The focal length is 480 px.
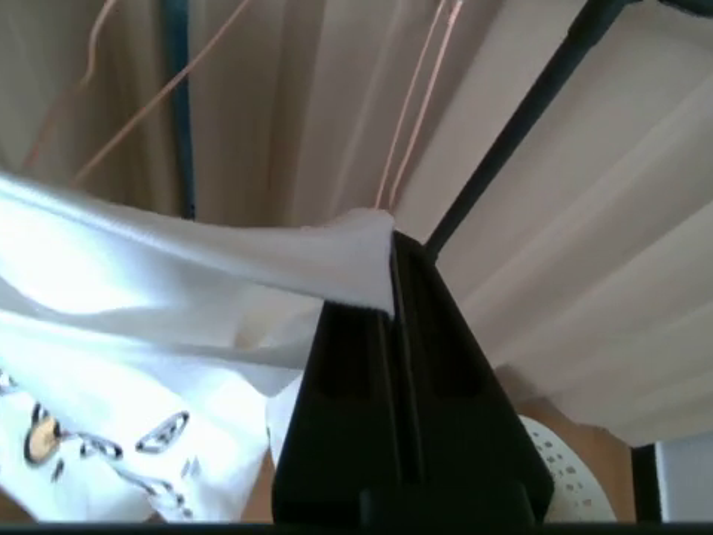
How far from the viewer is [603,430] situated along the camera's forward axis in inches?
57.87

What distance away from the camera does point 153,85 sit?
68.9cm

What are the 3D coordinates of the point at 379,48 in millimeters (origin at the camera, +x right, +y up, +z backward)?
(30, 286, -630)

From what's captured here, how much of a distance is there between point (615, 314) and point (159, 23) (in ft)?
3.028

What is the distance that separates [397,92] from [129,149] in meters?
0.548

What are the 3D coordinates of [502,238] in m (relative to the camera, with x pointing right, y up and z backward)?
(0.252, 0.049, -0.835)

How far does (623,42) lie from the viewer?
53.7 centimetres

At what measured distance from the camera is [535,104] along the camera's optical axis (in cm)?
37.0

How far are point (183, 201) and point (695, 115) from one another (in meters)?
0.836

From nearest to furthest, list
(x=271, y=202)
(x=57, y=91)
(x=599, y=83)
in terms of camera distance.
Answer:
(x=599, y=83), (x=57, y=91), (x=271, y=202)

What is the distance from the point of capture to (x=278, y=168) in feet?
2.750

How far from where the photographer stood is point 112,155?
3.002 feet

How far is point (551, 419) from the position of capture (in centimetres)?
144.4

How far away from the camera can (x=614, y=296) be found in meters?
0.880

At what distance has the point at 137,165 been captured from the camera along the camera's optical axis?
940 millimetres

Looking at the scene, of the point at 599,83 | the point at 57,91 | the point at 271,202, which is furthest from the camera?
the point at 271,202

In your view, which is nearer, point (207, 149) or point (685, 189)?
point (685, 189)

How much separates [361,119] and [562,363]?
79.8 cm

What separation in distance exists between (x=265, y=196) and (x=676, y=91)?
0.670 m

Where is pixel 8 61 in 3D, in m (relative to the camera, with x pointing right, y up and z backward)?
(-0.570, 0.337, -0.768)

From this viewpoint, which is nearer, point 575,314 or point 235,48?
point 235,48

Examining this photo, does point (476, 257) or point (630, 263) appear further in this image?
point (476, 257)

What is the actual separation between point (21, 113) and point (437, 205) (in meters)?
0.775
